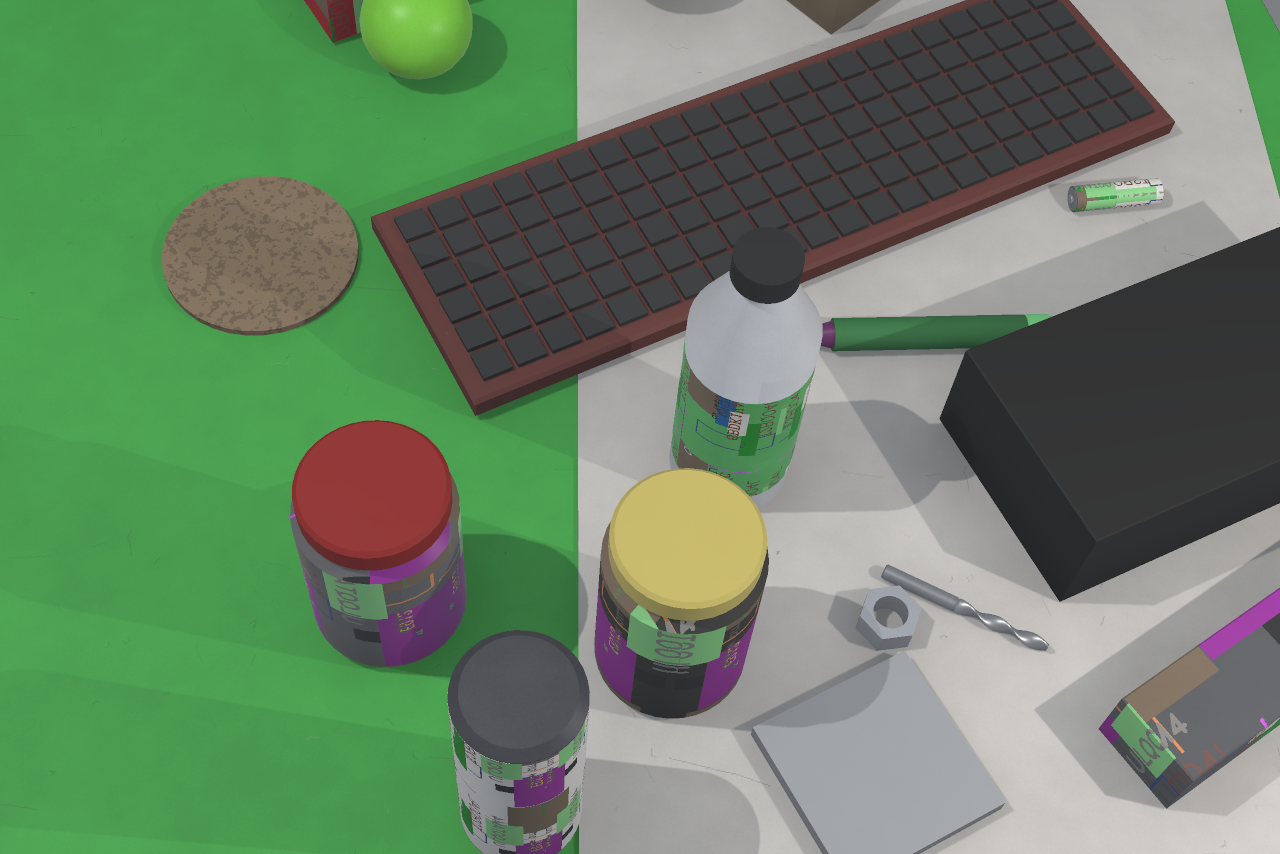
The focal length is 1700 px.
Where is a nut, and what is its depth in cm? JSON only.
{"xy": [894, 603], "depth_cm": 79.7}
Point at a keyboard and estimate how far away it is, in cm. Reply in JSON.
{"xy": [744, 160], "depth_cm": 92.0}
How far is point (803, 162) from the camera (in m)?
0.922
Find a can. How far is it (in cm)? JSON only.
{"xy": [519, 742], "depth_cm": 61.9}
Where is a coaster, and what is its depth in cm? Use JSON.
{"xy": [260, 255], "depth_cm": 88.8}
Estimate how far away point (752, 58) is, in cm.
98.2
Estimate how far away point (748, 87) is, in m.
0.952
